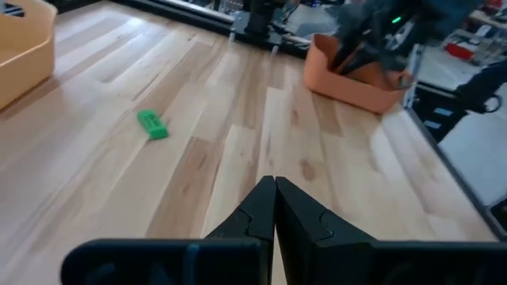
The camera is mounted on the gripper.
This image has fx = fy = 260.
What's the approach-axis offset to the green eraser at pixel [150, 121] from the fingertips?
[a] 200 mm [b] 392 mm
[a] 200 mm
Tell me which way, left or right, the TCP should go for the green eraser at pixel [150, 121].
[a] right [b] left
[b] left
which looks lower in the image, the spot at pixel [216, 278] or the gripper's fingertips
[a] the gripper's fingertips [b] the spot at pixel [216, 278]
[b] the spot at pixel [216, 278]
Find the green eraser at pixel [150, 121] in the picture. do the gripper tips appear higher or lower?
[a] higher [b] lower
[b] lower
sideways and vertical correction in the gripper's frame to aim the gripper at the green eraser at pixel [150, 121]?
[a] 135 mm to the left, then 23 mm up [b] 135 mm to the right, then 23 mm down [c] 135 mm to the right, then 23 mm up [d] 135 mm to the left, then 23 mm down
[d] 135 mm to the left, then 23 mm down
